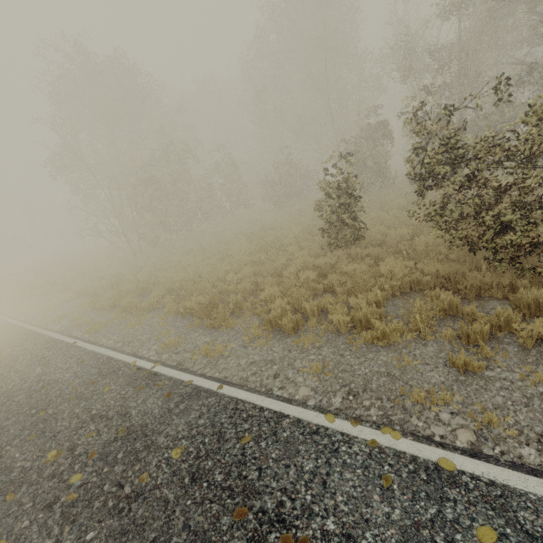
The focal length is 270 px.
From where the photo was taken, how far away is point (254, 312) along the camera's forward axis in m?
6.76

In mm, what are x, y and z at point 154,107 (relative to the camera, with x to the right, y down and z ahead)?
(-10232, -14399, 23812)

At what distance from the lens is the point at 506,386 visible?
3412 mm

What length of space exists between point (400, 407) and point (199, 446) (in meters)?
2.63

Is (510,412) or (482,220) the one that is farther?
(482,220)

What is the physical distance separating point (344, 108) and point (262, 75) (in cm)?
1306

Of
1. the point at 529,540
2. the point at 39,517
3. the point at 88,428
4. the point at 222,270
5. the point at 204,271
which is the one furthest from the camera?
the point at 204,271

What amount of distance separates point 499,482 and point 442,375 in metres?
1.49

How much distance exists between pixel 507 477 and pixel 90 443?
16.6 ft

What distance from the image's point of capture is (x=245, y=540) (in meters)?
2.44

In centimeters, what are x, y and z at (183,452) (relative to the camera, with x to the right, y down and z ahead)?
(-112, 230, 345)

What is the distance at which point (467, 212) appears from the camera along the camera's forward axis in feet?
16.6

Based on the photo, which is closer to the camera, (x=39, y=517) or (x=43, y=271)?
(x=39, y=517)

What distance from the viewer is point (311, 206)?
1919 cm

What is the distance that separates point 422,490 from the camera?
2490 millimetres

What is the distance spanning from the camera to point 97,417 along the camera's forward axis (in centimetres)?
445

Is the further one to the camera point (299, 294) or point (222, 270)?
point (222, 270)

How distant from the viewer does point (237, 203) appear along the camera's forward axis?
79.4ft

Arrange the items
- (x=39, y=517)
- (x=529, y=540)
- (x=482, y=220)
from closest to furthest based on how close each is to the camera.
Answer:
(x=529, y=540) < (x=39, y=517) < (x=482, y=220)

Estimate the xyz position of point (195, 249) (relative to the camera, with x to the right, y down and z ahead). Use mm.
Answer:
(-4514, -1337, 16141)

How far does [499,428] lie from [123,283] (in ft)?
39.2

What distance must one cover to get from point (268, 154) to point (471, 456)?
30.2 meters
